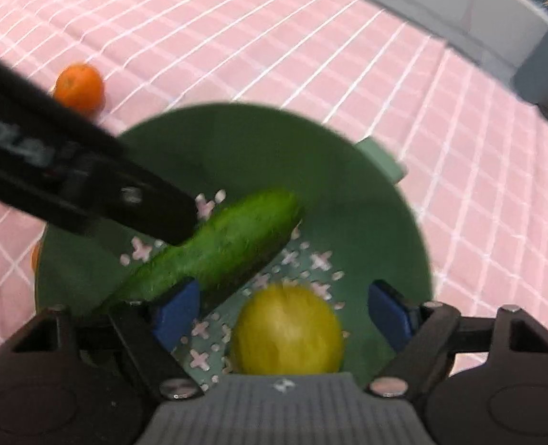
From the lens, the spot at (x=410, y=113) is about 33.8 cm away.
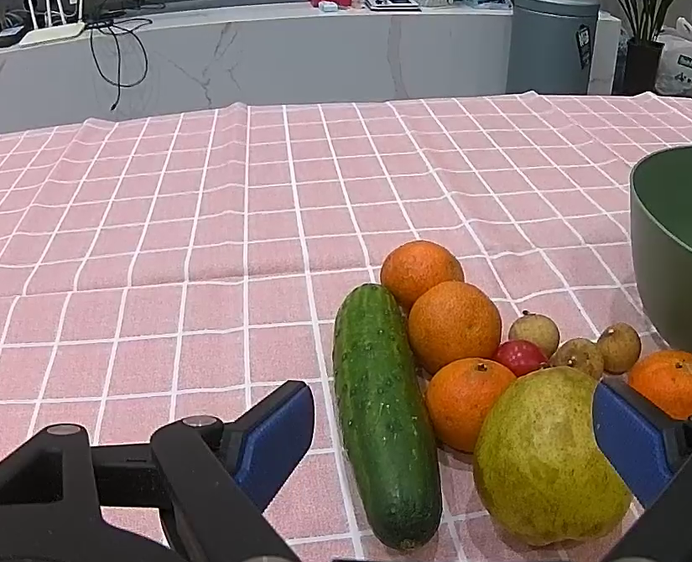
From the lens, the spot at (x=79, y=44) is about 161.6 cm away.
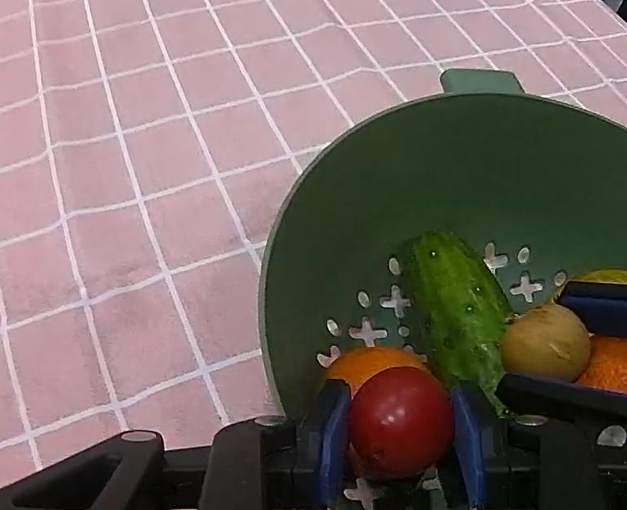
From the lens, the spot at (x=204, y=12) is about 36.5 cm away.
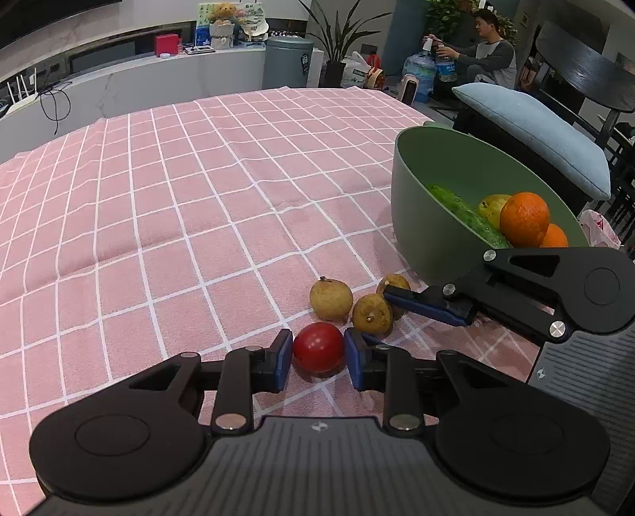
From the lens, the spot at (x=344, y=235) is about 24.3 cm away.
